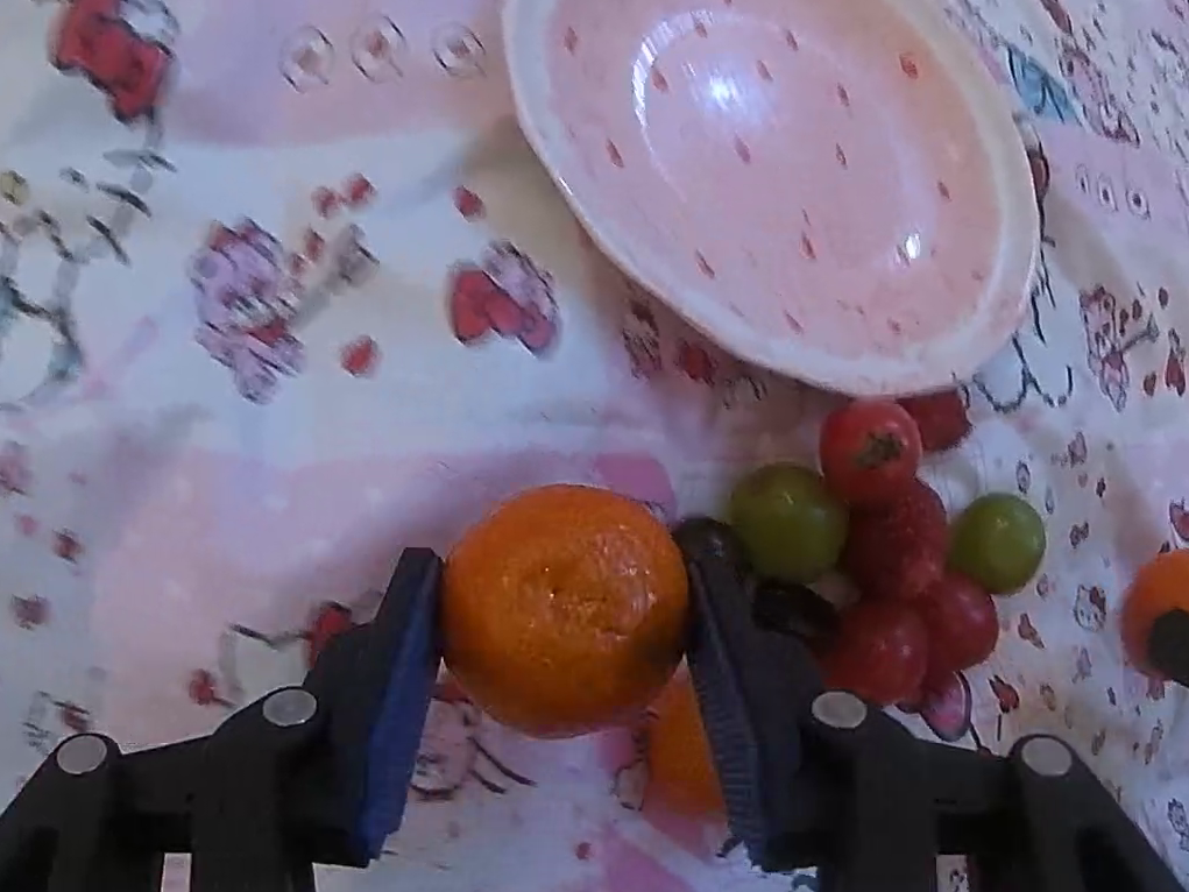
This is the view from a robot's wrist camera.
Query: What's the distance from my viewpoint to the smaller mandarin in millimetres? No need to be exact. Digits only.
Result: 100
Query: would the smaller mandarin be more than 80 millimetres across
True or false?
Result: false
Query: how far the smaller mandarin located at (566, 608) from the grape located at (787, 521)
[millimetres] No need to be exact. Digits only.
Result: 93
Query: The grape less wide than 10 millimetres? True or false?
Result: false
